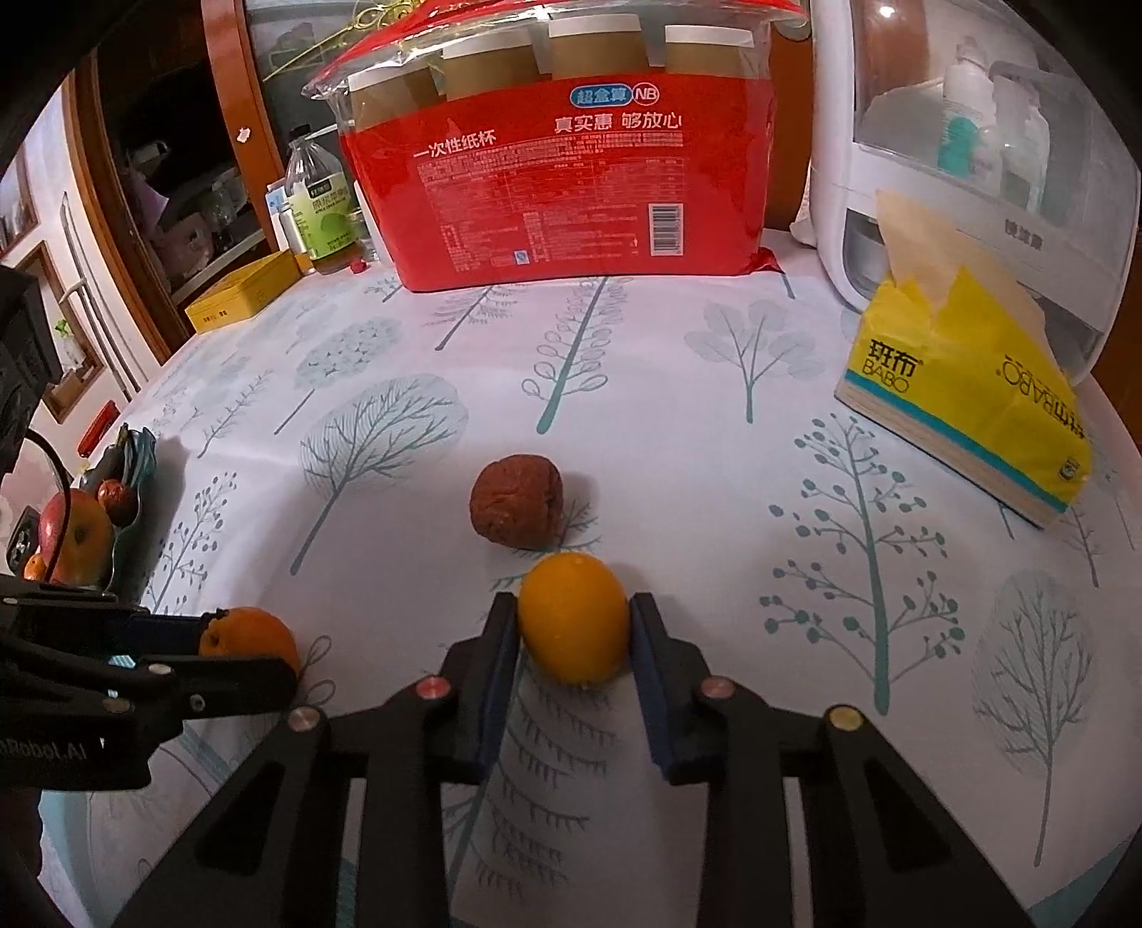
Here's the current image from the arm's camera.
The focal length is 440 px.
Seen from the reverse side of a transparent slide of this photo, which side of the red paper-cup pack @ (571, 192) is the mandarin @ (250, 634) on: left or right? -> right
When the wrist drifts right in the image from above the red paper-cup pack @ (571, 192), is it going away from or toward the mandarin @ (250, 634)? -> away from
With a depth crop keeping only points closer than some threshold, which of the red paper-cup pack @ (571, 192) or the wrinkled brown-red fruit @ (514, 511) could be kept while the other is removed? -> the wrinkled brown-red fruit
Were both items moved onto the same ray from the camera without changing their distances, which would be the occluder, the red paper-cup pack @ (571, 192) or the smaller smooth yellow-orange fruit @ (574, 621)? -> the smaller smooth yellow-orange fruit
